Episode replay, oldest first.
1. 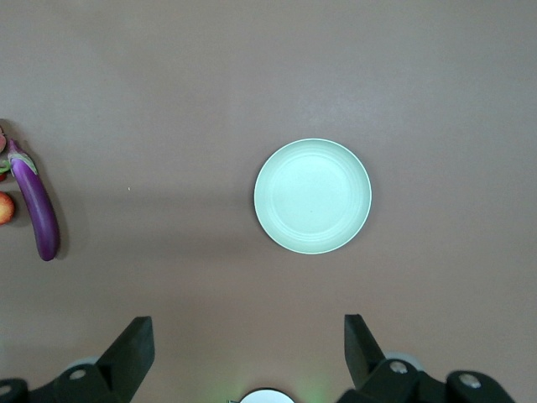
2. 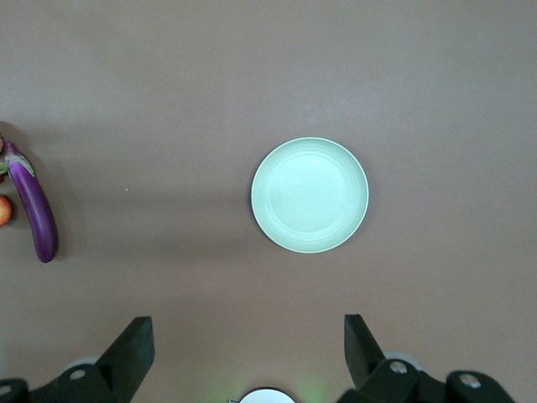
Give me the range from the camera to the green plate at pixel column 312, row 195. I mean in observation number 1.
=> 63.5 cm
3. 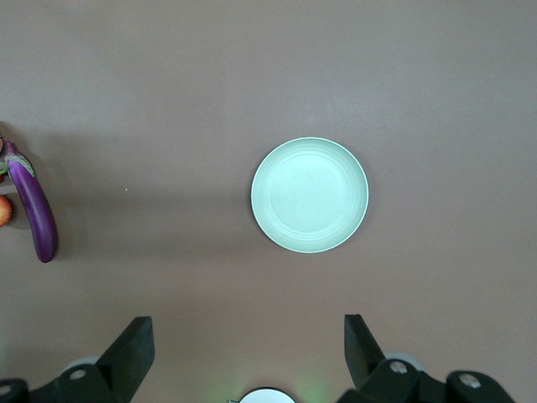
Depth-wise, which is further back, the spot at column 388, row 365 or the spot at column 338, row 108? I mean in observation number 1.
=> the spot at column 338, row 108
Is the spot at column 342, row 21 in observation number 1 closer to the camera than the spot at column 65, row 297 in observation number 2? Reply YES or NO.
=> YES
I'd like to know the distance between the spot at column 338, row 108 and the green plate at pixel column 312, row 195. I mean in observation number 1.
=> 17.4 cm
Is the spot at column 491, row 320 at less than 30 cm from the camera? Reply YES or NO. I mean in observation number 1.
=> NO
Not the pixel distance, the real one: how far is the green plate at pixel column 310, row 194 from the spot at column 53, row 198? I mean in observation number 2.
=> 52.9 cm
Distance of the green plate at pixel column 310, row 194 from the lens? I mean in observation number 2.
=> 63.4 cm
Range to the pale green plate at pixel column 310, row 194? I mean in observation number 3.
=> 63.4 cm
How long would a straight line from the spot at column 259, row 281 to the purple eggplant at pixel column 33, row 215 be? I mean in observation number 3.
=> 46.6 cm
